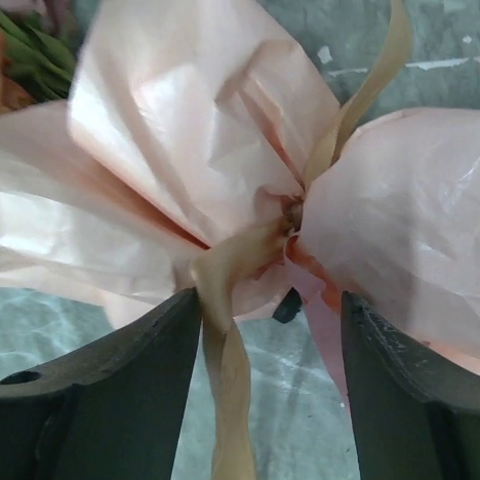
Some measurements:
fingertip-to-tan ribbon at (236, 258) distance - 0.02m
